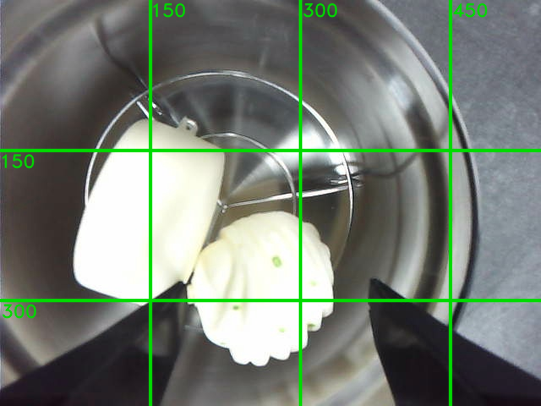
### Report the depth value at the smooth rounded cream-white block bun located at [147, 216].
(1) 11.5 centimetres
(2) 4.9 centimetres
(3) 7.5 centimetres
1

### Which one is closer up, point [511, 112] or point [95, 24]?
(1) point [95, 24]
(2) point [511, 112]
1

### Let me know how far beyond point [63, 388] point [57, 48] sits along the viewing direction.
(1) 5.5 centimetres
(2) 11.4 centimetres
1

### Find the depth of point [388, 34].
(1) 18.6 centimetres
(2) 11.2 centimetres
2

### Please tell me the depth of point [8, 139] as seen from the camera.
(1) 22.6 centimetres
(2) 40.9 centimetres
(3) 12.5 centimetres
3

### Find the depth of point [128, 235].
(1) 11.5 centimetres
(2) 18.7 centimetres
1

